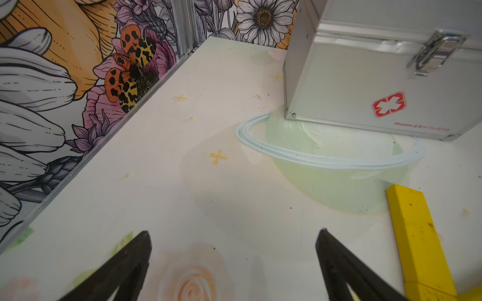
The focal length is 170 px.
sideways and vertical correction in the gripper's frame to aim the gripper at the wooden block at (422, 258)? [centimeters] Right by 16.5 cm and down by 6.3 cm.
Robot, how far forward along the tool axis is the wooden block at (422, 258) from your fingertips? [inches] 1.1 in.
